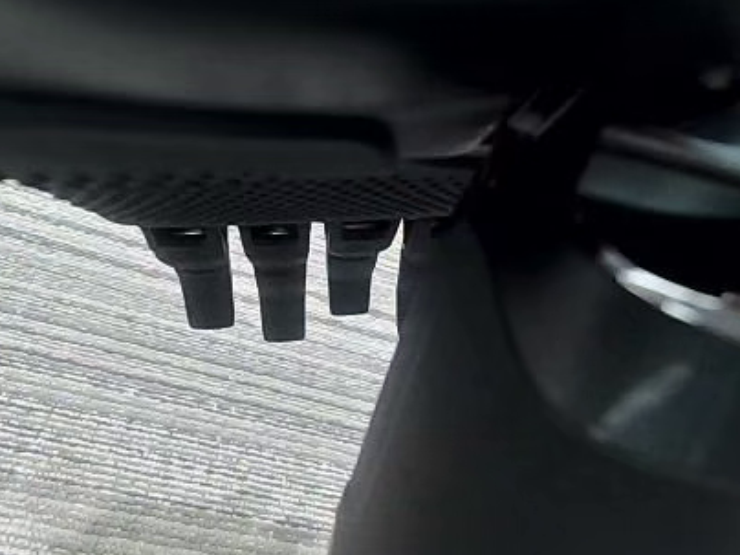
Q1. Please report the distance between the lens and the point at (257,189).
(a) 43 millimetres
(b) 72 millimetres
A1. (b) 72 millimetres

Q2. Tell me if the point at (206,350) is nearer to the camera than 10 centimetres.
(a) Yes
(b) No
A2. (b) No

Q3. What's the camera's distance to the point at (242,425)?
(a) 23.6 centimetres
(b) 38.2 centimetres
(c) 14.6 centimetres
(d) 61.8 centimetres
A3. (a) 23.6 centimetres

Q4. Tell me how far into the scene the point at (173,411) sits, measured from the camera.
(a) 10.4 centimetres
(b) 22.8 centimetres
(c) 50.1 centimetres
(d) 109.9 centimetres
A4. (b) 22.8 centimetres

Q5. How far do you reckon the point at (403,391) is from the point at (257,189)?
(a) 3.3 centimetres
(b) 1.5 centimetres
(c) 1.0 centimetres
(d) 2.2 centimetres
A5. (a) 3.3 centimetres

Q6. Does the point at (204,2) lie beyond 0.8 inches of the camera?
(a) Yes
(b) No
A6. (a) Yes

